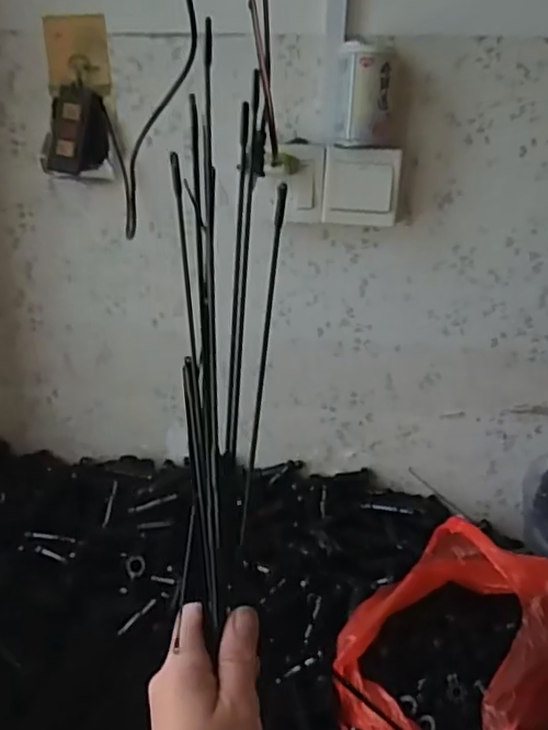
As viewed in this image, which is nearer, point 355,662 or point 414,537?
point 355,662

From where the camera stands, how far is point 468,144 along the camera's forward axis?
796 millimetres

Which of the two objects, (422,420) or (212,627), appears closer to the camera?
(212,627)

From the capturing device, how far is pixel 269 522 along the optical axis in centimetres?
81.7

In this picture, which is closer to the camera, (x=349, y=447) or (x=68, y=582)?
(x=68, y=582)

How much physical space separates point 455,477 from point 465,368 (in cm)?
15.5

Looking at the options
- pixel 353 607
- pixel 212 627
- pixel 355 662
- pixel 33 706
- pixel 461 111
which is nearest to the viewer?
pixel 212 627

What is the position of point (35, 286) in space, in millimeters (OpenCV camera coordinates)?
(-325, -105, 920)

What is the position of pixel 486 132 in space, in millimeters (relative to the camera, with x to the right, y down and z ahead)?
(244, -266, 785)

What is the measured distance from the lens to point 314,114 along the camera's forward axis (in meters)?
0.808

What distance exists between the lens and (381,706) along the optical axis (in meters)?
0.584

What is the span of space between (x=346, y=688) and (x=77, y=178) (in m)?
0.671

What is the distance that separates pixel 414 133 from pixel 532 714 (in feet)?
2.042

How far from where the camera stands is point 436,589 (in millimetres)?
702

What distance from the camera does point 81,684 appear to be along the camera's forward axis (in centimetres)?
59.6

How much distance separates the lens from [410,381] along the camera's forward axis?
881 mm

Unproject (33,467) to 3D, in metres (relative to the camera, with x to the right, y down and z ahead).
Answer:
(-0.346, 0.148, 0.953)

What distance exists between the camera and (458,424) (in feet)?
2.922

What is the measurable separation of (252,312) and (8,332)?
0.346 meters

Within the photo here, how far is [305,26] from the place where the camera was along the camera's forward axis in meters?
0.785

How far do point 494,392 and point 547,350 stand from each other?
0.084m

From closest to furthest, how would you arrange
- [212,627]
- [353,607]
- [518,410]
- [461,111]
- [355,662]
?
[212,627] → [355,662] → [353,607] → [461,111] → [518,410]

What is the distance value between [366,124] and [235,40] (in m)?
0.186
